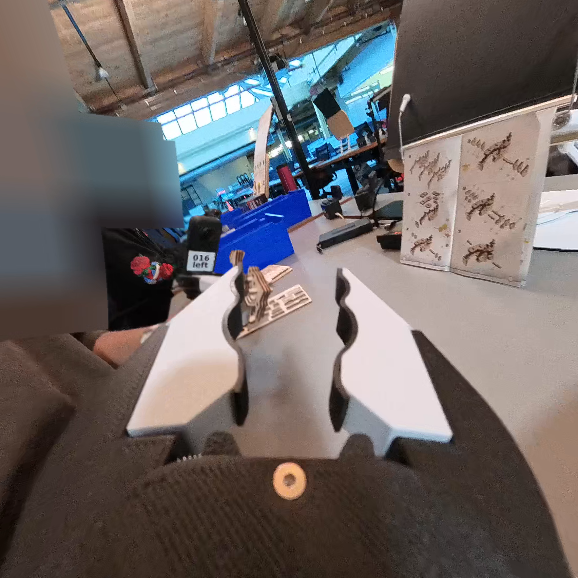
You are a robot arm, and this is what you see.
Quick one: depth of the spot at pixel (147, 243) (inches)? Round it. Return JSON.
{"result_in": 42}
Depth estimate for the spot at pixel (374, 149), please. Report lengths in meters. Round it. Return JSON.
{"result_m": 2.41}
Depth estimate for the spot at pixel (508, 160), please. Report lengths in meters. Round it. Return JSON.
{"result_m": 0.27}
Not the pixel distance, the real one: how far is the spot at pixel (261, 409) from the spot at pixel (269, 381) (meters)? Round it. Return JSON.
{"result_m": 0.04}
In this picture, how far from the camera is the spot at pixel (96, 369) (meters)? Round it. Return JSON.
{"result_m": 0.34}
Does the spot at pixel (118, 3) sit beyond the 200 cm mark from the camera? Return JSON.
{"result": true}
